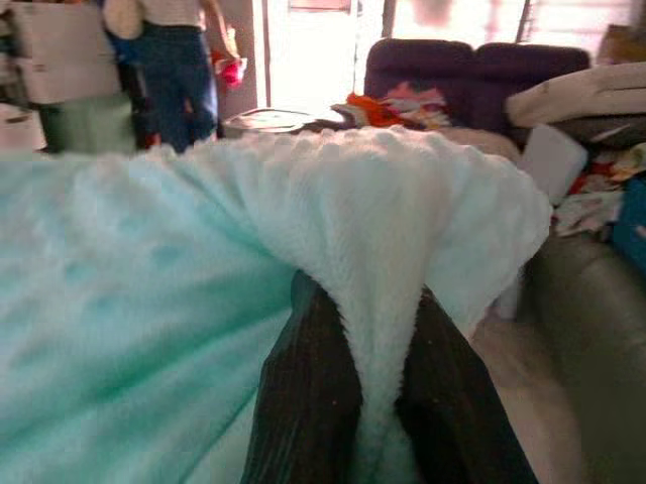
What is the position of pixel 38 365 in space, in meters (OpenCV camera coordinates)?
(-0.061, 0.027, 0.087)

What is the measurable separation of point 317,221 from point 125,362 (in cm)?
5.2

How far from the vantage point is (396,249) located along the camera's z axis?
72mm

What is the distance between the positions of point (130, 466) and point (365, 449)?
4.7 cm

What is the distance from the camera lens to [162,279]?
100mm

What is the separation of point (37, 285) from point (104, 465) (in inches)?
2.14

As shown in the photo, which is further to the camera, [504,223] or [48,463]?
[504,223]

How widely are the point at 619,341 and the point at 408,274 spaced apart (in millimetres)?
1028

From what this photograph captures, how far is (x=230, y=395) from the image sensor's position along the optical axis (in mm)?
88

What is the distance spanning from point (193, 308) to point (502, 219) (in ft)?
0.314

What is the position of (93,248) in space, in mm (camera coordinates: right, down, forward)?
(-63, 2, 112)

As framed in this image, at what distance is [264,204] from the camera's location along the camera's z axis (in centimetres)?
9.8

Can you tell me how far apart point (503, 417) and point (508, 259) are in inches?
3.19

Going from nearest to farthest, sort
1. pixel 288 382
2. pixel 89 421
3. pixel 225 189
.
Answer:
pixel 288 382 → pixel 89 421 → pixel 225 189

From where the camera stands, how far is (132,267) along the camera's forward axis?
104 mm

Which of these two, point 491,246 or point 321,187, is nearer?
point 321,187

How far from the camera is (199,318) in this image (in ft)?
0.317

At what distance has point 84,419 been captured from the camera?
82 millimetres

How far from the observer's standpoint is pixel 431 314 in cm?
6.8

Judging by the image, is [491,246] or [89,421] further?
[491,246]

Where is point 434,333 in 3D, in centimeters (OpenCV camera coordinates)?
(1.8, 1.5, 6.6)

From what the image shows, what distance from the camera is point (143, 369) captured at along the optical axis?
0.288 feet

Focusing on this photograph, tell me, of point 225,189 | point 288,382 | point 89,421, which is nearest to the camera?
point 288,382
